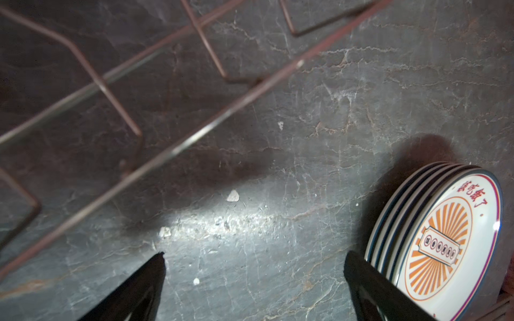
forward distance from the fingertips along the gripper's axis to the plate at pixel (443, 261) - 6.7 centimetres
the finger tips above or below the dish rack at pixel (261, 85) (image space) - below
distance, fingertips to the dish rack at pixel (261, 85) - 10.2 centimetres
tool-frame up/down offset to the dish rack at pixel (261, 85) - up 7.5 centimetres
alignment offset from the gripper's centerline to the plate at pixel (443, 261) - right 21.0 centimetres and down 9.6 centimetres
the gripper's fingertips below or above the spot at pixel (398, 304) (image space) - above
